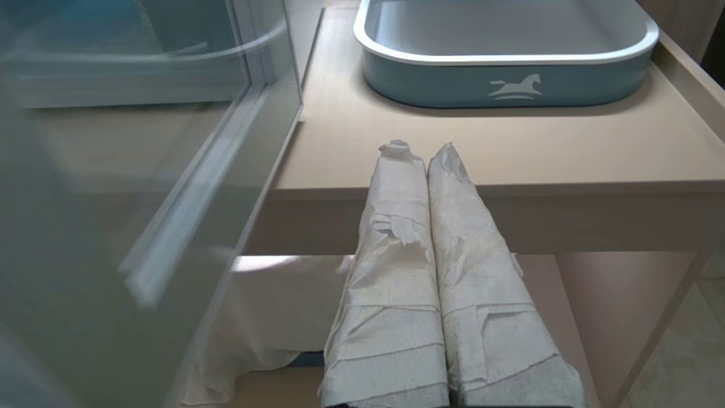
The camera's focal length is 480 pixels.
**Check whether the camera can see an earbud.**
No

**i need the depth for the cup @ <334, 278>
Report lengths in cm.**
No cup in this image

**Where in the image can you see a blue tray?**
<508, 75>

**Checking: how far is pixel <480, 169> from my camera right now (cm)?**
45.4 centimeters

